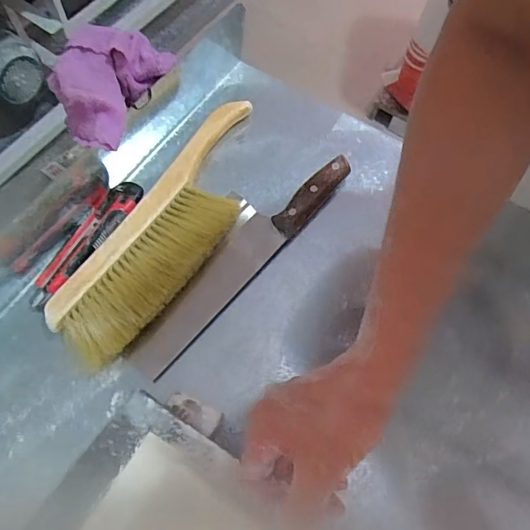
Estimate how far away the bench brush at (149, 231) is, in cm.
49.6
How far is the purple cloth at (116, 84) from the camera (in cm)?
46.1
